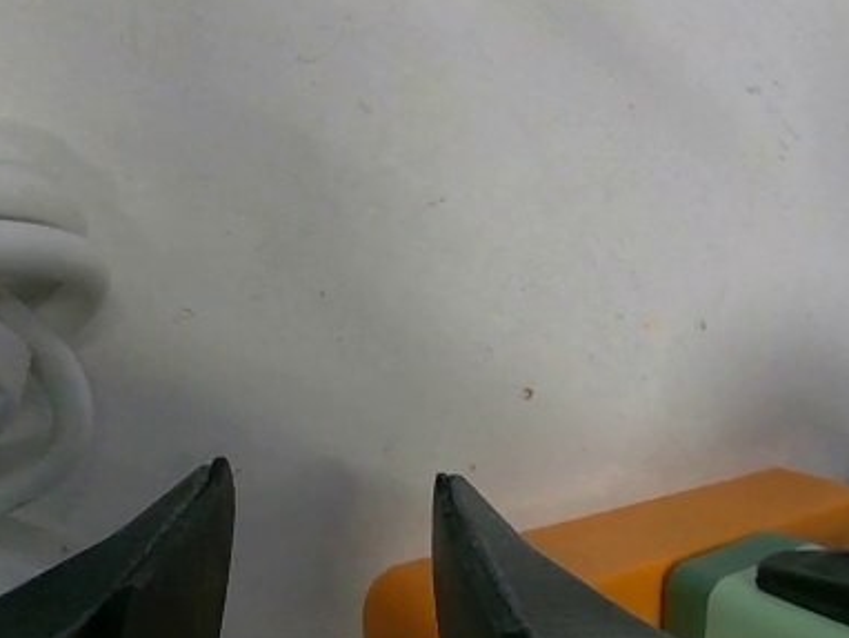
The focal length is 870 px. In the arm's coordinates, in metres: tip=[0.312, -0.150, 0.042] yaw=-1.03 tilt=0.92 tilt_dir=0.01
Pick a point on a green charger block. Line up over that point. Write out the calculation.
Green charger block: pixel (716, 607)
Spot straight below the gripper: (253, 457)
Offset right in the image ≈ 0.084 m
Offset up in the image ≈ -0.032 m
Image right, in the arm's axes = (cos(yaw), sin(yaw)) = (cos(-1.03), sin(-1.03)) = (0.515, -0.857)
Image up, in the arm's axes = (-sin(yaw), cos(yaw)) = (0.857, 0.515)
Move = offset right * image right + offset up * image up = 0.084 * (0.515, -0.857) + (-0.032) * (0.857, 0.515) = (0.016, -0.088) m
Target = tip + move = (0.312, -0.150) + (0.016, -0.088) = (0.328, -0.238) m
Distance to move = sqrt(0.016^2 + (-0.088)^2) = 0.089 m
Lined up already (within 0.02 m)? 0.089 >= 0.02, so no
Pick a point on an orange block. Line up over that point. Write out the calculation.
Orange block: pixel (627, 547)
Spot straight below the gripper: (253, 457)
Offset right in the image ≈ 0.085 m
Offset up in the image ≈ -0.026 m
Image right, in the arm's axes = (cos(yaw), sin(yaw)) = (cos(-1.03), sin(-1.03)) = (0.515, -0.857)
Image up, in the arm's axes = (-sin(yaw), cos(yaw)) = (0.857, 0.515)
Move = offset right * image right + offset up * image up = 0.085 * (0.515, -0.857) + (-0.026) * (0.857, 0.515) = (0.021, -0.086) m
Target = tip + move = (0.312, -0.150) + (0.021, -0.086) = (0.333, -0.236) m
Distance to move = sqrt(0.021^2 + (-0.086)^2) = 0.089 m
Lined up already (within 0.02 m)? 0.089 >= 0.02, so no
